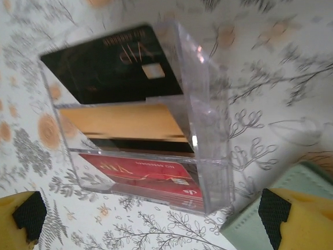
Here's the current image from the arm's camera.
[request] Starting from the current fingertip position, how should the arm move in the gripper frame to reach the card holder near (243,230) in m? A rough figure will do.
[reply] Right by 0.06 meters, down by 0.06 meters, forward by 0.03 meters.
